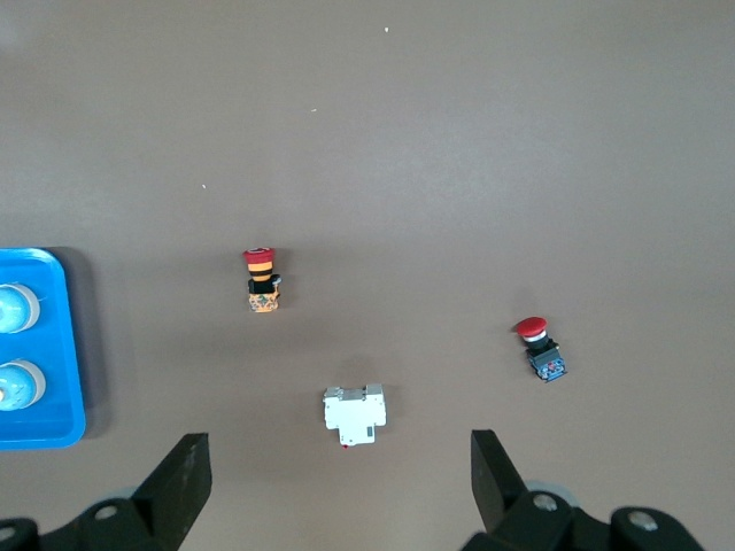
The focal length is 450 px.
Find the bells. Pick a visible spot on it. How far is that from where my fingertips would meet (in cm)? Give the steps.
Where the fingertips would meet: pixel (340, 439), depth ≈ 16.4 cm
Bells: pixel (18, 307), depth ≈ 54.9 cm
Ahead = object depth - fingertip depth = 54.9 - 16.4 = 38.5 cm
Right of the fingertips ≈ -42.7 cm
Down from the fingertips ≈ -2.3 cm
Total distance = √(ahead² + right² + down²) = √(38.5² + (-42.7)² + (-2.3)²) = 57.5 cm
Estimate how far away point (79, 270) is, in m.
0.571
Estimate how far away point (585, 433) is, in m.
0.608
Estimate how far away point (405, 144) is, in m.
0.545
